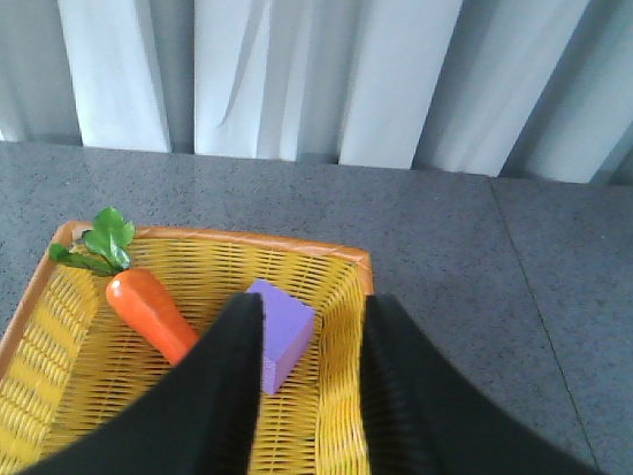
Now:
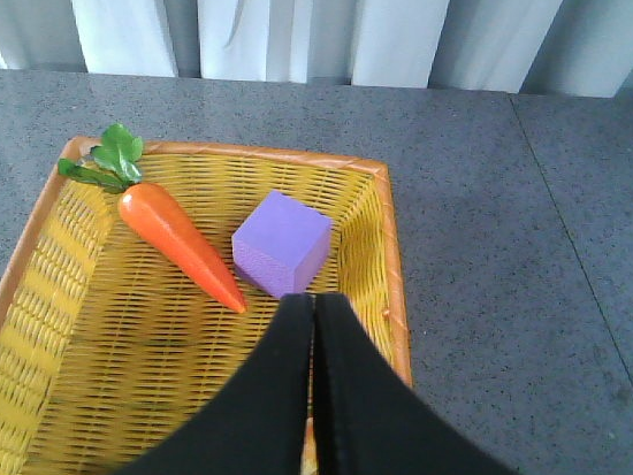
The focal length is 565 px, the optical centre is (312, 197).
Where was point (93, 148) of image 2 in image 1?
[85, 232]
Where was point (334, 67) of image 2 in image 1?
[323, 144]
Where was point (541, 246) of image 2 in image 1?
[517, 335]
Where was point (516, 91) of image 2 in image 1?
[496, 174]
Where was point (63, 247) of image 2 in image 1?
[50, 333]
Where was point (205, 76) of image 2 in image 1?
[197, 152]
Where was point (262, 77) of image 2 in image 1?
[253, 154]
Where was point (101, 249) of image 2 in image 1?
[86, 332]
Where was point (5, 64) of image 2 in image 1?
[2, 136]
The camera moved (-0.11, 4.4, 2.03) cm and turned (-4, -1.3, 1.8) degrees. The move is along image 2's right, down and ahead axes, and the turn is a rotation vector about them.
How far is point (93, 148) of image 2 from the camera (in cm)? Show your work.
Match in image 1: (85, 232)
Lens distortion: small
With the camera's turn undone = (85, 232) rotated by (4, 1.3, -1.8) degrees = (101, 199)
Parallax in y = 199 - 148 = 51 px
Pixels from centre = 199 - 197 = 2 px
Depth = (focal length * move down - pixels from centre * move ahead) / parallax = (565 * 4.4 - 2 * 2.03) / 51 = (2486 - 4.06) / 51 = 2481.94 / 51 = 48.7 cm
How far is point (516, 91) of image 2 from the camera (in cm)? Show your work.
Match in image 1: (496, 174)
Lens distortion: small
With the camera's turn undone = (496, 174) rotated by (4, 1.3, -1.8) degrees = (510, 128)
Parallax in y = 128 - 91 = 37 px
Pixels from centre = 128 - 197 = -69 px
Depth = (focal length * move down - pixels from centre * move ahead) / parallax = (565 * 4.4 - (-69) * 2.03) / 37 = (2486 - (-140.07)) / 37 = 2626.07 / 37 = 71.0 cm
